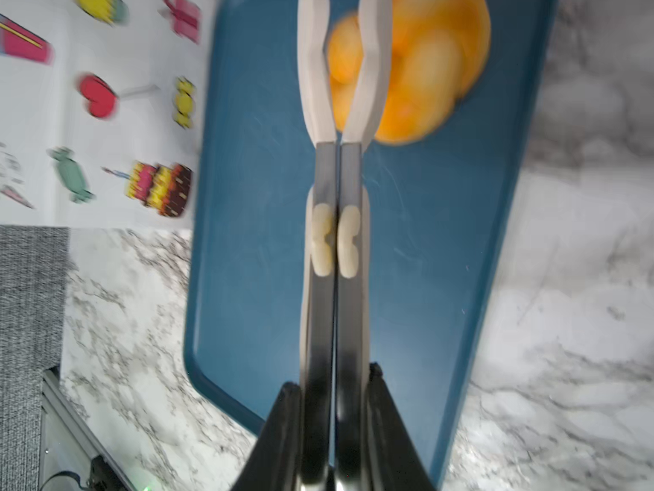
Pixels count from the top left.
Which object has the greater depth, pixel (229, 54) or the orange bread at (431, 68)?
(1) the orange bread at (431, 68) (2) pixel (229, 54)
2
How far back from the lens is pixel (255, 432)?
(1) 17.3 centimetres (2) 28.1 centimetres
2
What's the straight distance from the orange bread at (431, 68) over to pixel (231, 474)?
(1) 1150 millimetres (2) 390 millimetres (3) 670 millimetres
2
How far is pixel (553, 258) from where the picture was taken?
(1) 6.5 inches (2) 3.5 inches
1
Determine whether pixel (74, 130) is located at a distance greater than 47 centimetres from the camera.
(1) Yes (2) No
2
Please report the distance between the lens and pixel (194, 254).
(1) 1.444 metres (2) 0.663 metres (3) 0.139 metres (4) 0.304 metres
4
